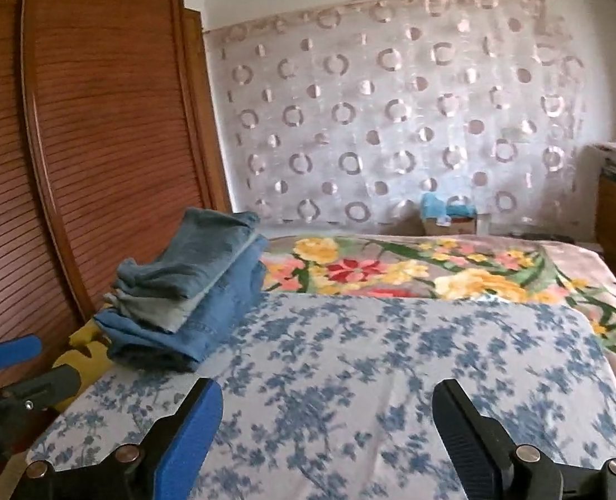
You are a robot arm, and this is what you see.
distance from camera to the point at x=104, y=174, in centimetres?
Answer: 92.9
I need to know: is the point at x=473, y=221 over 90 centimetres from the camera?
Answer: yes
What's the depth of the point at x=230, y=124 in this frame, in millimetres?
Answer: 2217
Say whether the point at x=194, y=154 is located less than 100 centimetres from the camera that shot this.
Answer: no
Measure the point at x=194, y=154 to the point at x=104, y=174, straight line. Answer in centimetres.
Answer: 46.2
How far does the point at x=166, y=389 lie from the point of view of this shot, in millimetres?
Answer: 432
